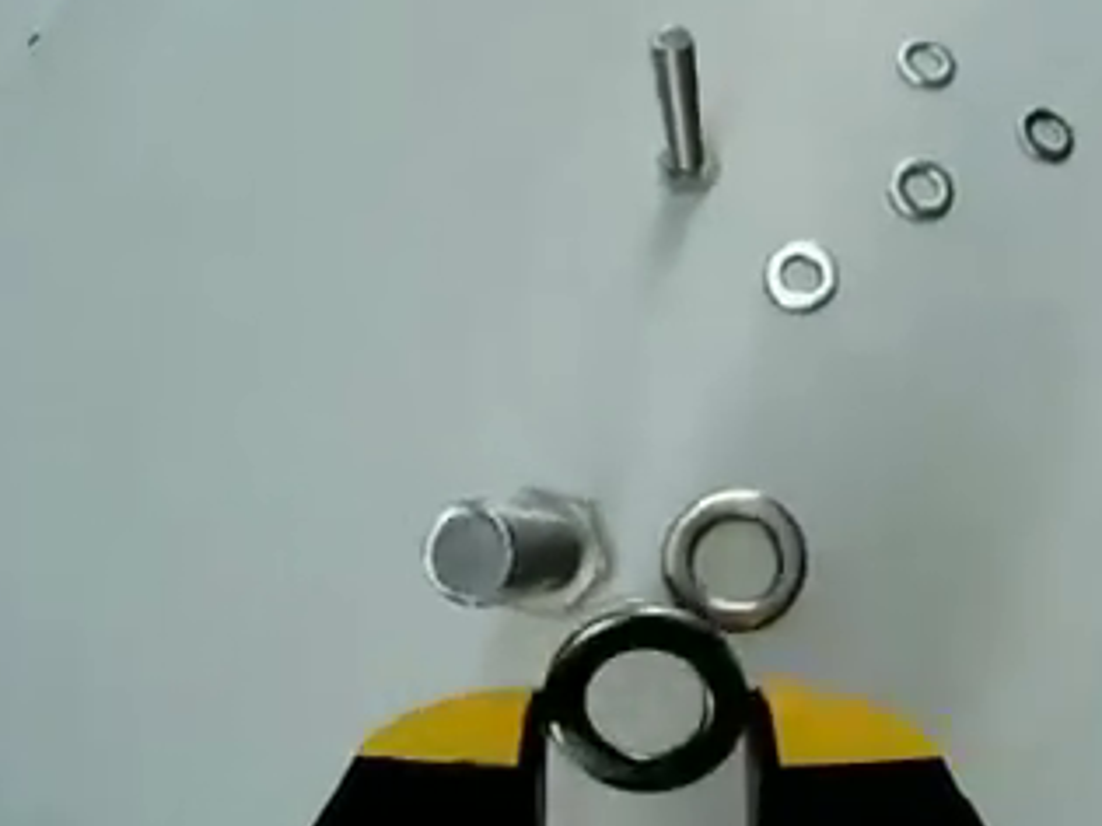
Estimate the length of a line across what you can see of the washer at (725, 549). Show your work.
True size ~ 3.6 cm
Edges: (686, 510), (785, 609)
Size in the image = sqrt((785 - 686)**2 + (609 - 510)**2) = 140 px
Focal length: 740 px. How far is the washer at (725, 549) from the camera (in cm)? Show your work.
Distance from the camera = focal length * true size / size in the image = 740 * 3.6 / 140 = 19.0 cm
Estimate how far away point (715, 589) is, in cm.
18.2
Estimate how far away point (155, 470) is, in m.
0.209
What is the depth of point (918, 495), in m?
0.182
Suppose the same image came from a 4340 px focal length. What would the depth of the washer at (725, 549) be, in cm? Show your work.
Distance from the camera = focal length * true size / size in the image = 4340 * 3.6 / 140 = 111.6 cm
